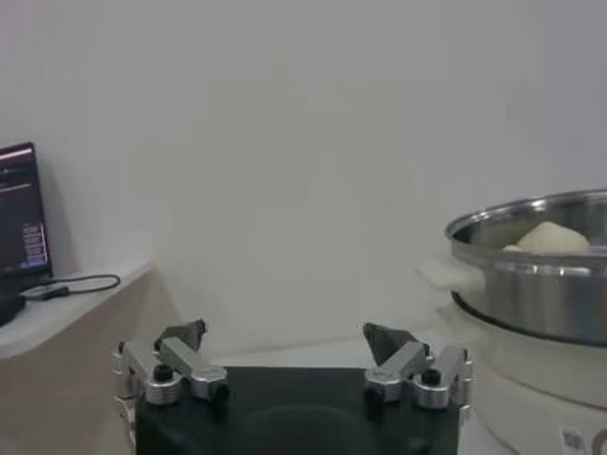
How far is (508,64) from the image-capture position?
0.675 m

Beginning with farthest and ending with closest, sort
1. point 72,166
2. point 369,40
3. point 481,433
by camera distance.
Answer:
point 72,166
point 369,40
point 481,433

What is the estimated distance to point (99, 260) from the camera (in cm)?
75.1

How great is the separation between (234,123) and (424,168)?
13.16 inches

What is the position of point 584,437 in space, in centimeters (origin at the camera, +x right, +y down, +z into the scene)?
(23.5, 17.6, 35.8)

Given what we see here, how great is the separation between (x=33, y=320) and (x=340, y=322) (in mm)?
484

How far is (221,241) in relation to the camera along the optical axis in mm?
734

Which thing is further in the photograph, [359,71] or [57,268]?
[57,268]

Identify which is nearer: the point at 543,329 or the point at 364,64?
the point at 543,329

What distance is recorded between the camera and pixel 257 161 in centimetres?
71.1

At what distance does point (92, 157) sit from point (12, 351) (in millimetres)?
414

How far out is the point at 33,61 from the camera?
0.705 metres

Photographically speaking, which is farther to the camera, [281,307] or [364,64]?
[281,307]

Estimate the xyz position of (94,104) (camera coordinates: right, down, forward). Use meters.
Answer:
(-0.381, -0.224, 0.711)

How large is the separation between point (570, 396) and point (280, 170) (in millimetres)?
504

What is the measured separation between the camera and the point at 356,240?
28.44 inches

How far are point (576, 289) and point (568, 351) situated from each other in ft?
0.182

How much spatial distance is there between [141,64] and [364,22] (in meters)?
0.389

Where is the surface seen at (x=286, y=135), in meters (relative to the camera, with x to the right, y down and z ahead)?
(-0.031, -0.158, 0.703)

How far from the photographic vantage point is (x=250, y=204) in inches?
28.44

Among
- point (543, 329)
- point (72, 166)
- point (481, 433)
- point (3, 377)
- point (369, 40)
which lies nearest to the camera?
point (543, 329)

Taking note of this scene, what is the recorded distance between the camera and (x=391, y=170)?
0.704m

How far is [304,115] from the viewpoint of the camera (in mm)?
697
